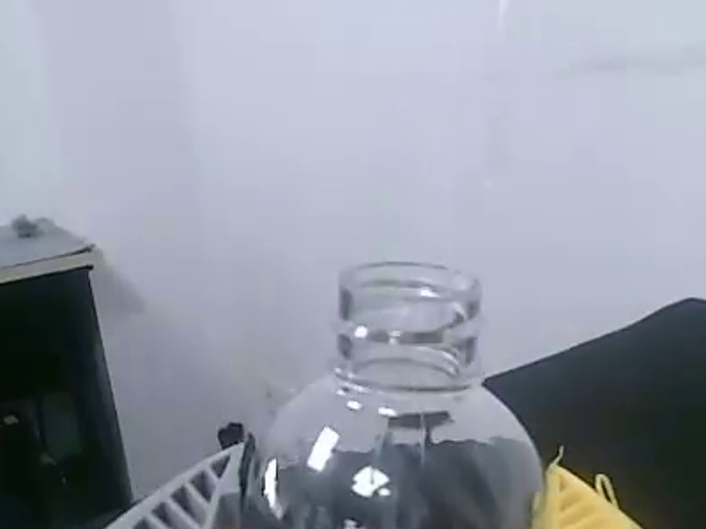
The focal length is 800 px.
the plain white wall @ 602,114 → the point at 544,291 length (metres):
0.199
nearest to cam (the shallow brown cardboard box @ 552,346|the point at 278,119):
Shallow brown cardboard box not found.
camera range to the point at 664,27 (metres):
0.711
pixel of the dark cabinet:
2,381
